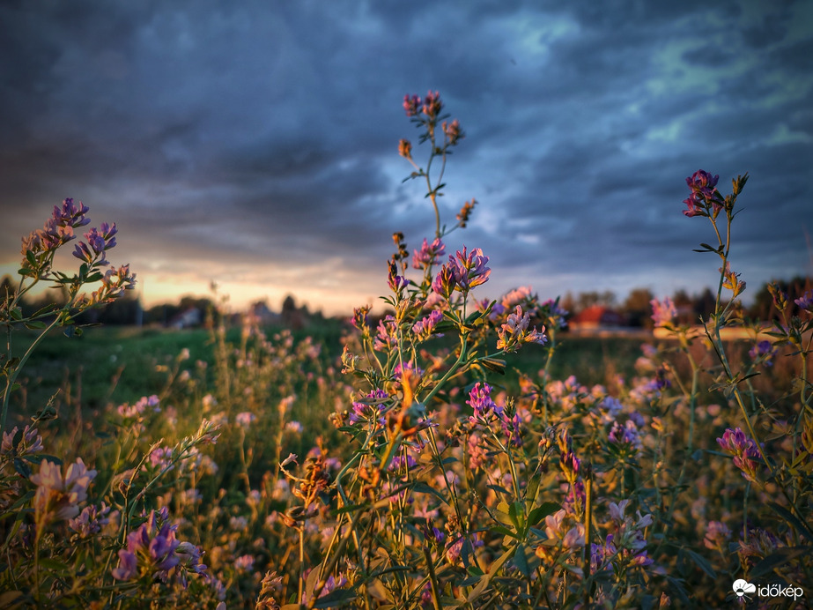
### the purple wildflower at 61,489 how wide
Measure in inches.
Approximately 0.9in

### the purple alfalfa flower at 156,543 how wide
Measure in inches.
Approximately 1.0in

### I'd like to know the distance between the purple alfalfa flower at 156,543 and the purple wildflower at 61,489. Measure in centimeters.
Approximately 4.1cm

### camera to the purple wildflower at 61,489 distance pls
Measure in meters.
Approximately 0.201m

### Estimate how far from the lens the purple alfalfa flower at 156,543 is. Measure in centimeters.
Approximately 21.0cm

